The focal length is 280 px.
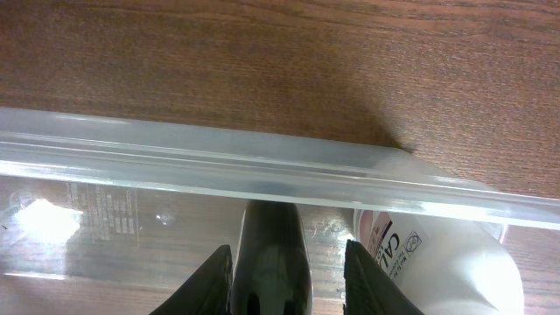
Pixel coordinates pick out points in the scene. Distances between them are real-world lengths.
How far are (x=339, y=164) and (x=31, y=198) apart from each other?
18.9 cm

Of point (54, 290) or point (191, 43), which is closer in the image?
point (191, 43)

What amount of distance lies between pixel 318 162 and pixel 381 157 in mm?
36

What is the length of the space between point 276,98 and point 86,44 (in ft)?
0.350

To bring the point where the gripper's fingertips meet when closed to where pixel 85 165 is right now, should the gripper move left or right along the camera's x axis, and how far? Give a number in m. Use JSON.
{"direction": "left", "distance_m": 0.047}

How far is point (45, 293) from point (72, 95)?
143mm

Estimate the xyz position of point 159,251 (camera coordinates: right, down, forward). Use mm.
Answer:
(-77, 62, 186)

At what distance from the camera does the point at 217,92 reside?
0.519 ft

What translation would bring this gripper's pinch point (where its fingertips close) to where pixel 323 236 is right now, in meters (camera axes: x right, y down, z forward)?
(0.030, 0.017, 0.088)

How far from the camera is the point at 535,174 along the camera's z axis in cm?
17.1

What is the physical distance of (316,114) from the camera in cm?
16.1

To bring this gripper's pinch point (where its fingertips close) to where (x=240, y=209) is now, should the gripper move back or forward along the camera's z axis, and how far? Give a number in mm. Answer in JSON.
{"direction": "forward", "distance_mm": 82}

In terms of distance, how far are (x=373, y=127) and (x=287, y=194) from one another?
0.109 meters

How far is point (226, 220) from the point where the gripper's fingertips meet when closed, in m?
0.090

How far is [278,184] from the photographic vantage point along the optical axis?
72 mm

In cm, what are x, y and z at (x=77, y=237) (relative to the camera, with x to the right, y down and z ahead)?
(-13.0, 5.3, 18.3)

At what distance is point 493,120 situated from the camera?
162mm

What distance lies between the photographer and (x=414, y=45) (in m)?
0.152

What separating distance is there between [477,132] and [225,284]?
16.3 cm

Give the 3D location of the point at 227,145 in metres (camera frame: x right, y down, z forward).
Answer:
(-0.028, -0.006, 0.157)

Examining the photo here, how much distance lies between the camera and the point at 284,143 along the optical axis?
0.162 meters

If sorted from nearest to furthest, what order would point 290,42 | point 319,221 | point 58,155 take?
1. point 58,155
2. point 290,42
3. point 319,221

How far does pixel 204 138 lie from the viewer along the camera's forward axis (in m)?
0.158

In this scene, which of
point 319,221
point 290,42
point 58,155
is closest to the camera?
point 58,155

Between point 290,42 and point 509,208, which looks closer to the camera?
point 509,208

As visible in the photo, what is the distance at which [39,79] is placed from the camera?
0.515 ft

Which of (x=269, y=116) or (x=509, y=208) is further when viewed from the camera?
(x=269, y=116)
